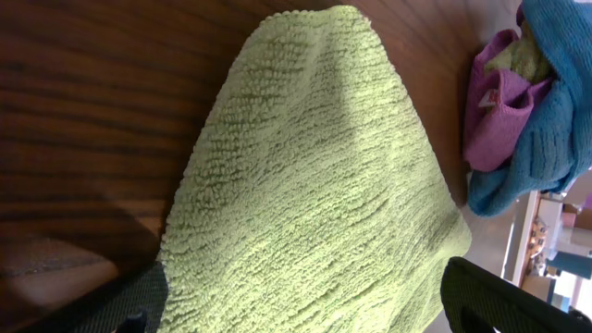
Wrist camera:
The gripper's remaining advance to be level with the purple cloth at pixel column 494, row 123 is 6.7 inches.
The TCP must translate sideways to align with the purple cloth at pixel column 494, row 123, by 6.5 inches right.
